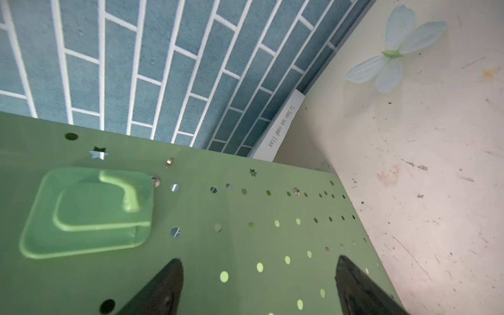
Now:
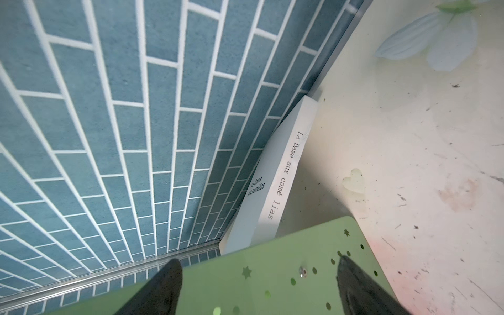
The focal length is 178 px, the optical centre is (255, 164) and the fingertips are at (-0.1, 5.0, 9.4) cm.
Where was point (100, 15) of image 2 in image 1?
[150, 8]
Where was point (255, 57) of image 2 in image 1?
[256, 65]
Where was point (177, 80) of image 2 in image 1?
[194, 69]
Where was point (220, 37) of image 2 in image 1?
[234, 44]
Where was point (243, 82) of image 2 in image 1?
[244, 83]
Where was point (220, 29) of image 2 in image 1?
[235, 38]
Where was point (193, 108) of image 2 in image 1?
[201, 96]
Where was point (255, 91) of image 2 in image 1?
[253, 93]
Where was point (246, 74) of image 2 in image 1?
[248, 77]
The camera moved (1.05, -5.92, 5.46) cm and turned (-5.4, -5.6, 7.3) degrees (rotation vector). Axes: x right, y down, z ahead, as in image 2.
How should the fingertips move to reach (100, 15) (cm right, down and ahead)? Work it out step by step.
Match in image 1: (150, 8)
Lens distortion: small
Without the rotation = (150, 8) rotated by (5.4, 5.6, -7.3) degrees = (144, 1)
Parallax in x = 144 - 100 = 44 px
Pixels from centre = 144 - 255 = -111 px
Depth = (focal length * move right - pixels from centre * move ahead) / parallax = (178 * 1.05 - (-111) * 5.46) / 44 = (186.9 - (-606.06)) / 44 = 792.96 / 44 = 18.0 cm
Right of the camera: about -15.7 cm
Down from the camera: about -14.2 cm
Offset = (right, down, depth) - fingertips = (-15.7, -14.2, 18.0) - (-0.1, 5.0, 9.4) = (-15.6, -19.2, 8.6) cm
Between the fingers? no
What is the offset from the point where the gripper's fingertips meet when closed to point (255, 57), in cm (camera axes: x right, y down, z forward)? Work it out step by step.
Match in image 1: (256, 65)
Lens distortion: small, but non-square pixels can throw off triangulation
Estimated depth: about 26.0 cm
Right of the camera: about -0.1 cm
Down from the camera: about -14.7 cm
Offset = (right, down, depth) - fingertips = (-0.1, -14.7, 26.0) - (-0.1, 5.0, 9.4) = (0.0, -19.7, 16.6) cm
Between the fingers? no
